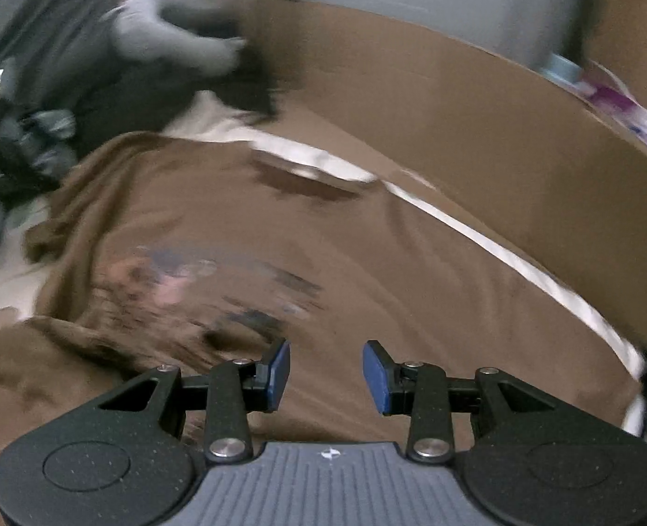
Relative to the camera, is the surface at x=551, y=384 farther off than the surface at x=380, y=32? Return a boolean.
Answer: false
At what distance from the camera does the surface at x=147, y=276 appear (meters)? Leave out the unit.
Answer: 0.309
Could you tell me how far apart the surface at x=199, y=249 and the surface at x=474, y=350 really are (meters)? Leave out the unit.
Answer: 0.282
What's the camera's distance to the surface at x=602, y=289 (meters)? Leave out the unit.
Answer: 0.320
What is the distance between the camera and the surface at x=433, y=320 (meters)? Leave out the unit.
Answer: 0.304
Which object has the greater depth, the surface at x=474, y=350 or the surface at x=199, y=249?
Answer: surface at x=199, y=249
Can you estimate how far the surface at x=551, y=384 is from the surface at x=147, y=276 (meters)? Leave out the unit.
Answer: 0.398
